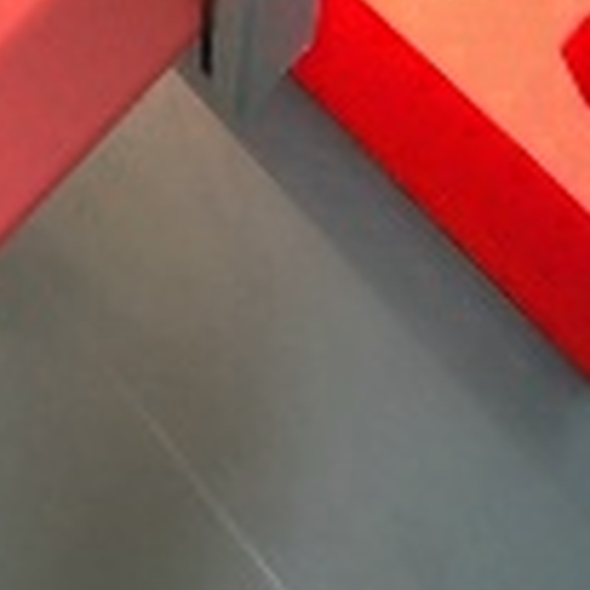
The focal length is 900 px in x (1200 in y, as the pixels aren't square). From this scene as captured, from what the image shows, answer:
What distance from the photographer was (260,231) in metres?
0.319

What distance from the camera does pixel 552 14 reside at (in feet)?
1.010

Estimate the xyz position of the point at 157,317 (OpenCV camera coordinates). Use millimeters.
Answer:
(-46, 6, 300)

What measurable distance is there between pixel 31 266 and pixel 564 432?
178 millimetres

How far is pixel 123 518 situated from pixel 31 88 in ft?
0.559

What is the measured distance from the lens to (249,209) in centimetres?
32.2

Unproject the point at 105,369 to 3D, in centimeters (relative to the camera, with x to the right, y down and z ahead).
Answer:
(-6.2, 1.8, 29.0)

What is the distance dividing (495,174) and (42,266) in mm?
150

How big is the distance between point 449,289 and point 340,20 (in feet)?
0.257

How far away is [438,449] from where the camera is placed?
29.9cm

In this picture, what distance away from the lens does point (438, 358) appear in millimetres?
311

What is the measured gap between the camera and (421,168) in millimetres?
322

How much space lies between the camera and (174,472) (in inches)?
11.09

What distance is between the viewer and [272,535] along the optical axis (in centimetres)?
28.0

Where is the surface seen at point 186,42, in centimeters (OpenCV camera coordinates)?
(-1.8, -3.1, 14.4)

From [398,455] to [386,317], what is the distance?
0.036 m

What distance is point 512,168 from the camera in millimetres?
292
